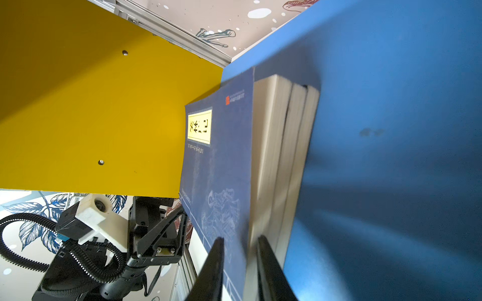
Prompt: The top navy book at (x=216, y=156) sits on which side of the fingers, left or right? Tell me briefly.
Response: Left.

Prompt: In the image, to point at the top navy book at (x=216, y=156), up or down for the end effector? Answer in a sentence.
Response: Move up in the image.

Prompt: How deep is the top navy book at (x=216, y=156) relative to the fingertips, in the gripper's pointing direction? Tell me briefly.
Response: Close to 2.2 inches.

